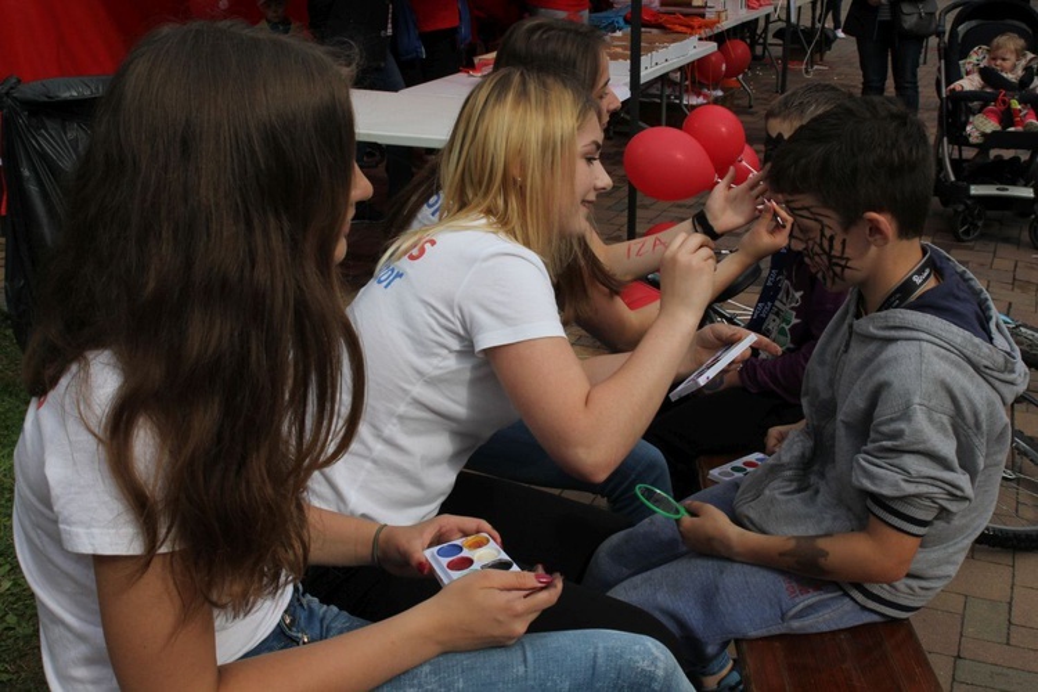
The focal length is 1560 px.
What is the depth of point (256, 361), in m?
1.794
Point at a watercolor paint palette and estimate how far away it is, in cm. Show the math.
Pixel: (468, 558)
Edge pixels: (429, 561), (511, 558)
Size in the image = √((511 − 429)² + (561 − 558)²) = 82 px
Actual size ≈ 11.2 cm
Depth = focal length × actual size / size in the image = 1560 × 11.2 / 82 = 213.1 cm
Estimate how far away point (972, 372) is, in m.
2.156
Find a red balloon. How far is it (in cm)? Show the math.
Pixel: (667, 164)
Edge pixels: (624, 150), (713, 180)
Size in the image = √((713 − 624)² + (180 − 150)²) = 94 px
Actual size ≈ 23.0 cm
Depth = focal length × actual size / size in the image = 1560 × 23.0 / 94 = 381.7 cm
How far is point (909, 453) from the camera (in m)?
2.128
